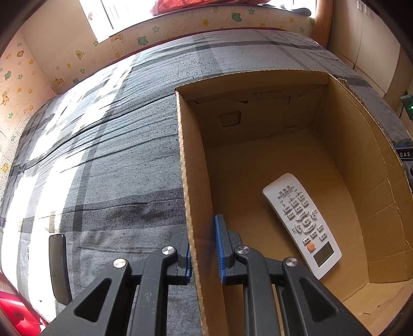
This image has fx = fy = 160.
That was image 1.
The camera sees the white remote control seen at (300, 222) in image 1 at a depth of 5.8in.
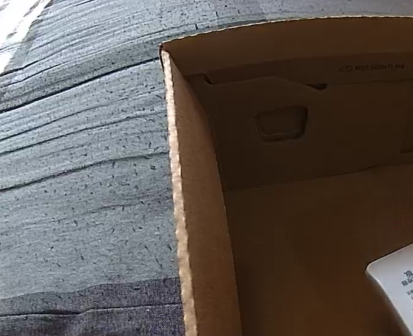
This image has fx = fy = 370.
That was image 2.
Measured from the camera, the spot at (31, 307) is 8.2in away.
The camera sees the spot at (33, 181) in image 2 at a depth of 11.4in.
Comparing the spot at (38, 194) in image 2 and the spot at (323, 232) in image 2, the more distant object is the spot at (38, 194) in image 2.
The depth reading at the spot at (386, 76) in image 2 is 7.7in.
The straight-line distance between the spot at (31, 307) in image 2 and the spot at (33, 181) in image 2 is 4.6in.
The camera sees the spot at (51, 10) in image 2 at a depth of 21.8in.
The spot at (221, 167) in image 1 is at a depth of 8.7in.
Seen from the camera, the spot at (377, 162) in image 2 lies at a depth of 9.5in.
